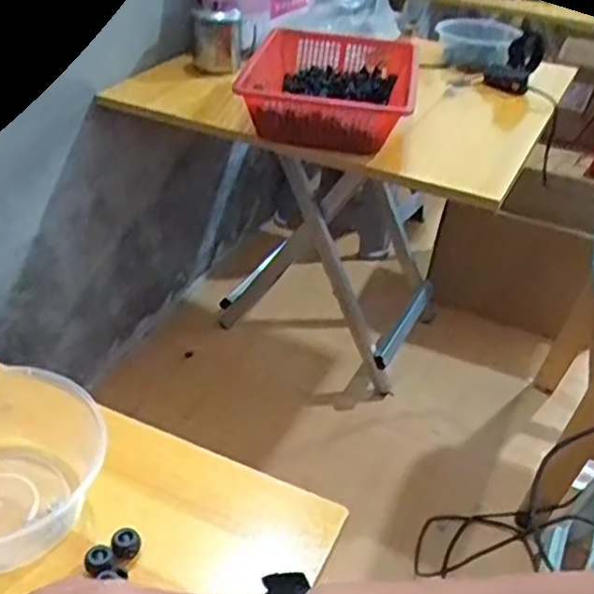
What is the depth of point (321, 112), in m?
0.960
